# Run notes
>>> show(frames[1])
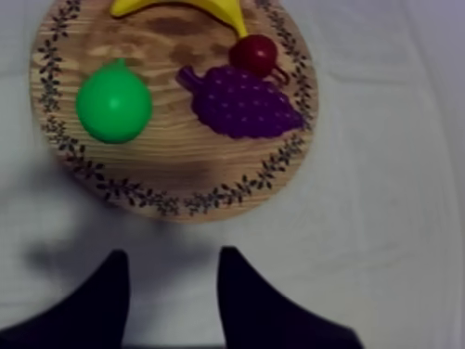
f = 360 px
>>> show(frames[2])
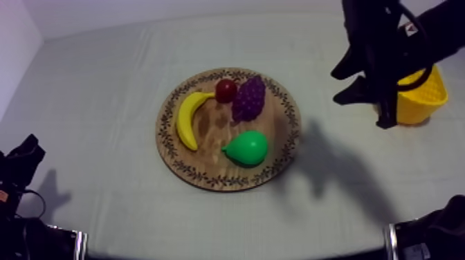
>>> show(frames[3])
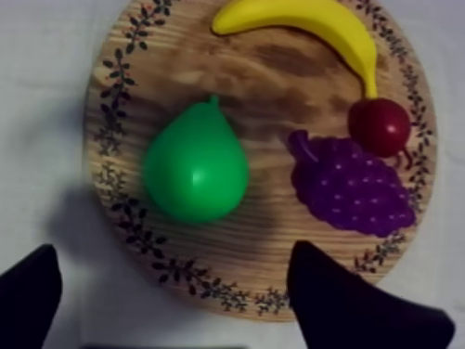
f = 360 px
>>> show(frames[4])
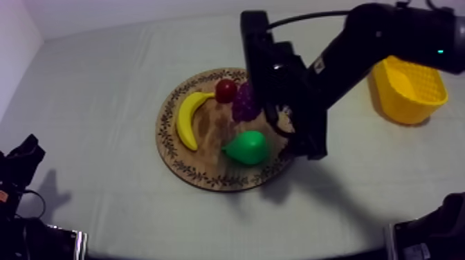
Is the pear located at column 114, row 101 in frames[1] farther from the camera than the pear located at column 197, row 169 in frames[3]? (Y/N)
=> Y
